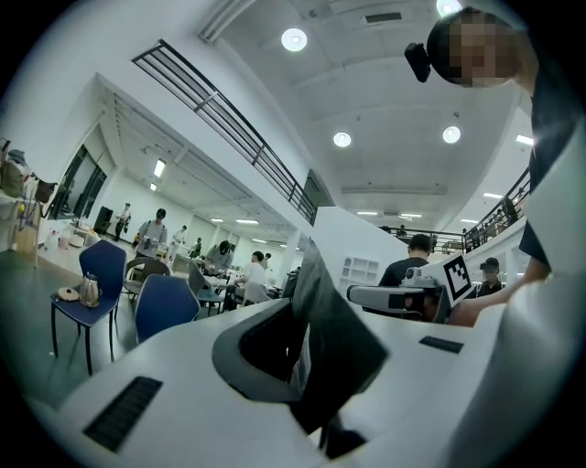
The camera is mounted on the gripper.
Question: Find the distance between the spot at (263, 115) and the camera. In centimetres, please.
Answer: 313.4 centimetres

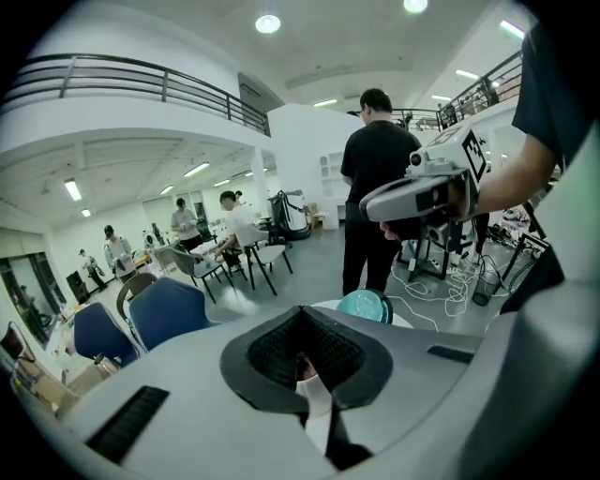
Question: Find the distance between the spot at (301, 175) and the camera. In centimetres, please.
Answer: 401.3 centimetres

